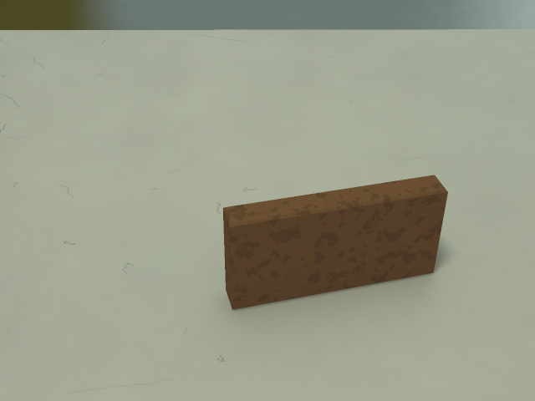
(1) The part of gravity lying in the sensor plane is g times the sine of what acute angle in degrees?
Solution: 54
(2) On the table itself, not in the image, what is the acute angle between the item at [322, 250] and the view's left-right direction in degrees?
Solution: 15
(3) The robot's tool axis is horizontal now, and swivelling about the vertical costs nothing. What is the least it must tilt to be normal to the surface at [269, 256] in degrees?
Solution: 0
